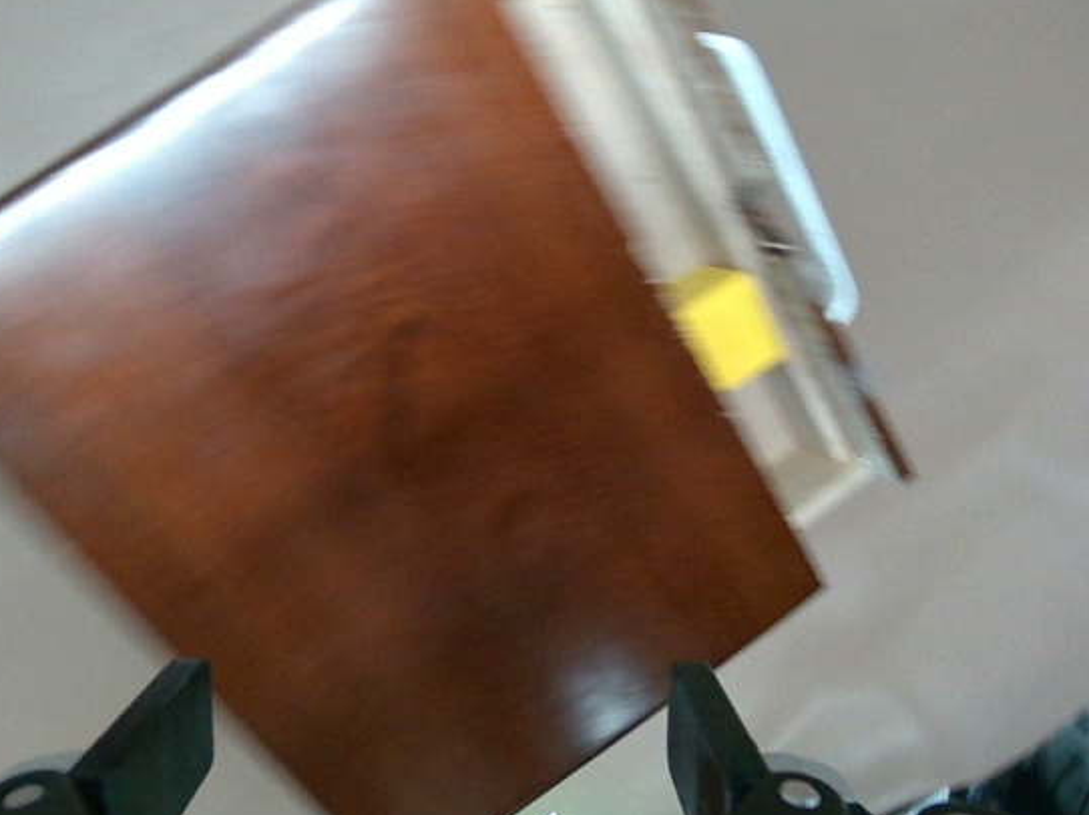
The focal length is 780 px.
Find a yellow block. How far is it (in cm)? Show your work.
Position in the image: (722, 316)
Edges: (700, 268), (754, 376)
Size in pixels = √((754 - 700)² + (376 - 268)²) = 121 px
True size ≈ 6.2 cm
Distance from the camera = focal length · true size / size in pixels = 780 · 6.2 / 121 = 40.0 cm
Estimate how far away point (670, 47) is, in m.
0.357
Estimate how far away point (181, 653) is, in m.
0.318
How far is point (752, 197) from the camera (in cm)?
37.8
